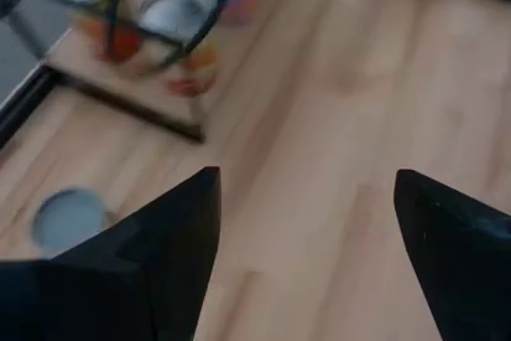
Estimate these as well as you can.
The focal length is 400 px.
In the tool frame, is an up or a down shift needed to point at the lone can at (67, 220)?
down
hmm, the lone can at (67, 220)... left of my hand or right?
left
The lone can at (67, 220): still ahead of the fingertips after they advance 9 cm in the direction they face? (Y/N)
Y
